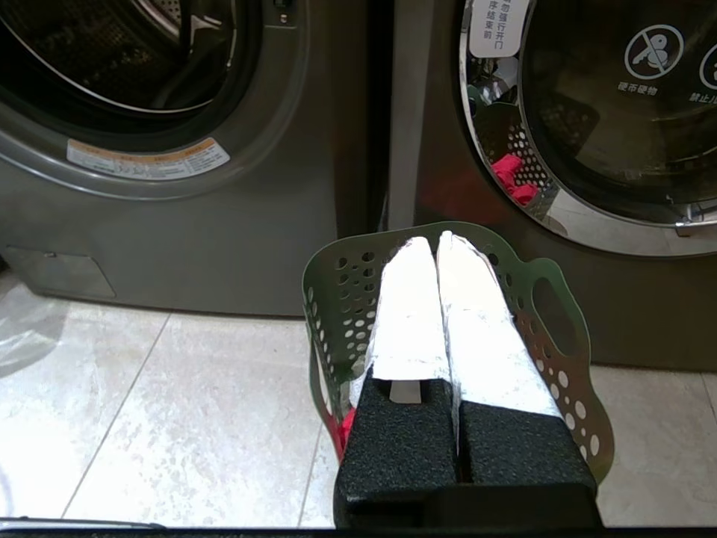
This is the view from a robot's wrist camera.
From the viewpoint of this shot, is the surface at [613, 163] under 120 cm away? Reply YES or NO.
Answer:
YES
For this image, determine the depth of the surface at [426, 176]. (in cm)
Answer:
62.3 cm
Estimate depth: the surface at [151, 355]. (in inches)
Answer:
34.2 in
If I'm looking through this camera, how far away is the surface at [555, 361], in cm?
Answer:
54.6 cm
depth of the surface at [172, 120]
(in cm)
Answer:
70.7 cm
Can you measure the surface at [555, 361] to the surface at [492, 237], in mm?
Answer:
183 mm
